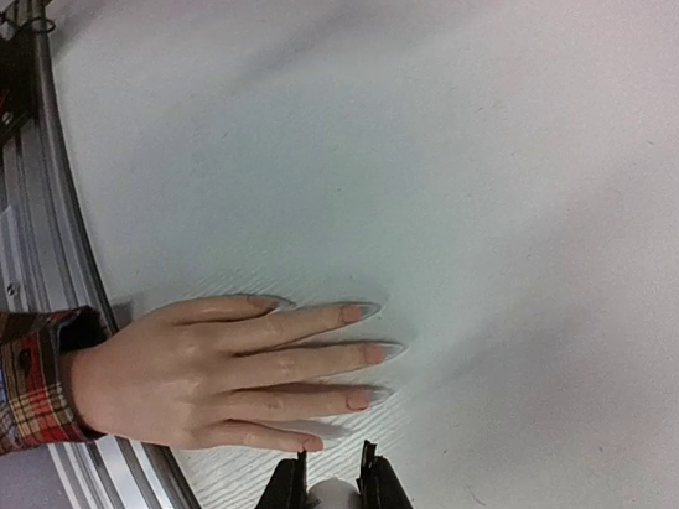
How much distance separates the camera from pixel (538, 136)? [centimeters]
The camera is 24.6cm from pixel (538, 136).
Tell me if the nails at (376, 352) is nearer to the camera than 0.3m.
yes
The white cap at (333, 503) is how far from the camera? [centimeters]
Roughly 8.1cm.
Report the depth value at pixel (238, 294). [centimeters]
That's 24.8cm.
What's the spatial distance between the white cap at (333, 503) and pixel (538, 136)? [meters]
It comes to 0.245m.
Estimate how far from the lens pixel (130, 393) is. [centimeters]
Depth: 20.6cm.
